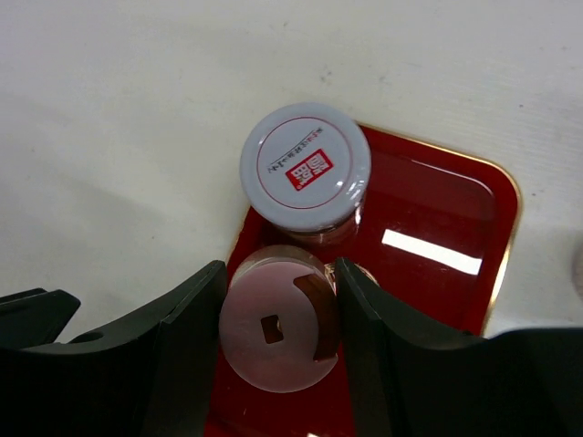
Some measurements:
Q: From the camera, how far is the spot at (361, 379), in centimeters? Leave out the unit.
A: 9.2
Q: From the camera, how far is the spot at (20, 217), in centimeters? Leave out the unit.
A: 29.5
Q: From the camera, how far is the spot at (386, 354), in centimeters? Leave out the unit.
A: 6.7
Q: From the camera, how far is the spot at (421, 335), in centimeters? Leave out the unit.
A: 7.1
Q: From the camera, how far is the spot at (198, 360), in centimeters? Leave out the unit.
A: 10.3
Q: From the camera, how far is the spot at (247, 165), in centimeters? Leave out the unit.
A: 17.0
